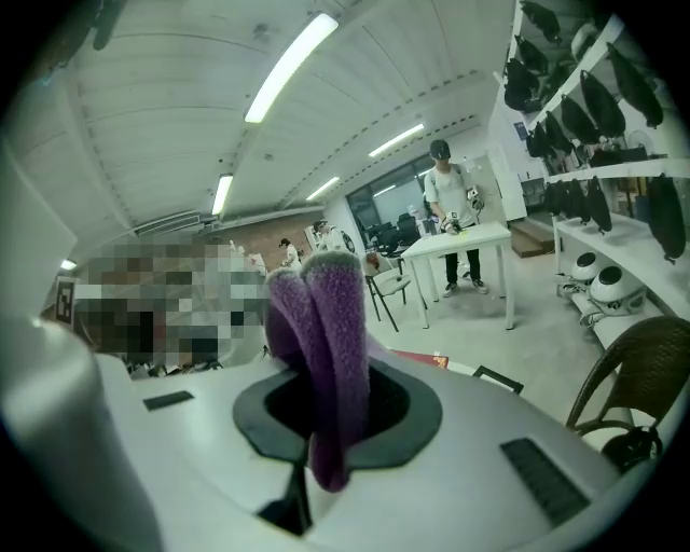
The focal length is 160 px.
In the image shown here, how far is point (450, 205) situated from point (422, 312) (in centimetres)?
107.8

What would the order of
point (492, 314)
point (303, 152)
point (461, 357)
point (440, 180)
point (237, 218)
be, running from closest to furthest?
point (461, 357) → point (492, 314) → point (440, 180) → point (303, 152) → point (237, 218)

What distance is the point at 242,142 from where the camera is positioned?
1718 millimetres

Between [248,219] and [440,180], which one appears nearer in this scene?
[440,180]

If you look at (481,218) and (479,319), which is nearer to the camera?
(479,319)

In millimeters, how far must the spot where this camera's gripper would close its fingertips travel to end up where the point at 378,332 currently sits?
1720

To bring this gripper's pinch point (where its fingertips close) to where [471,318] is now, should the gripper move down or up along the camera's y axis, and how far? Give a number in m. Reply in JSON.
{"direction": "down", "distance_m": 0.391}

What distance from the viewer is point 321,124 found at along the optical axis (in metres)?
2.02

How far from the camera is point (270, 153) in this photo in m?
2.26

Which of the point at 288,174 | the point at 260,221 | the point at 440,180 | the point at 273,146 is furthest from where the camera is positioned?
the point at 260,221

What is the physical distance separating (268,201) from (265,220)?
60.6 cm

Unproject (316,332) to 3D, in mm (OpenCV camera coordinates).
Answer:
(-12, 28, 69)

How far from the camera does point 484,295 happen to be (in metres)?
1.42

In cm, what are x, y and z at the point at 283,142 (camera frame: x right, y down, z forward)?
(-97.8, -204.7, 212.6)

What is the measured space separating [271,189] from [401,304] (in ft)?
12.58

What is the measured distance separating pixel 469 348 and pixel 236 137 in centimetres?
340.8

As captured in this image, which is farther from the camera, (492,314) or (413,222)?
(413,222)

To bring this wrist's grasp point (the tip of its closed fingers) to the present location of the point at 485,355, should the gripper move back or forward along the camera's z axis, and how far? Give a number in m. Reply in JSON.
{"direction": "forward", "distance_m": 0.744}

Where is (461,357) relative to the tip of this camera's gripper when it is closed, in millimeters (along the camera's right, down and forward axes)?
(862, 579, 838)

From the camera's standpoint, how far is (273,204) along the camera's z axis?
4532 millimetres

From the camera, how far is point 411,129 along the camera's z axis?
2.23 m

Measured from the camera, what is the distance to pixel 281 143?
215.1 cm

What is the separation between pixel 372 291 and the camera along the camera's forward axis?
170.2 cm

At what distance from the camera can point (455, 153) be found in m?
2.86

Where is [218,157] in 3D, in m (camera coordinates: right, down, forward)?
(-1.846, -1.653, 1.744)

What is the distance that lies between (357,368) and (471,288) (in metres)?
2.21

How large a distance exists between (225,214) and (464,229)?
4.91 metres
